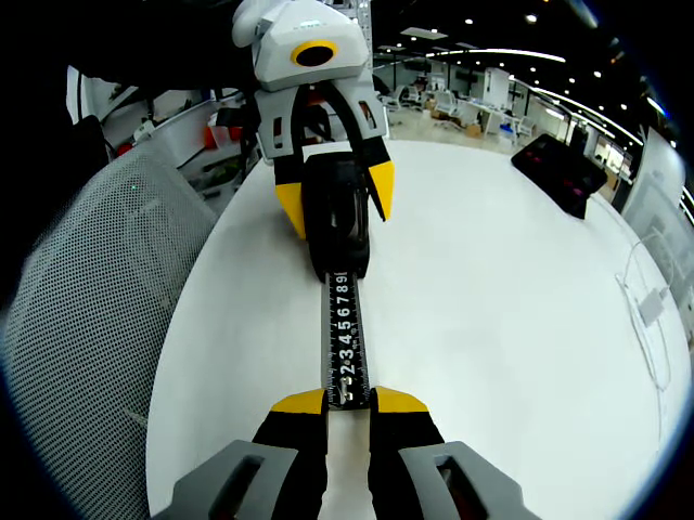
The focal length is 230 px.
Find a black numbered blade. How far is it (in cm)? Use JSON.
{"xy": [348, 376], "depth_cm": 12.3}
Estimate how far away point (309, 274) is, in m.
0.199
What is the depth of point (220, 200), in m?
1.372
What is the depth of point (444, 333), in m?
0.153
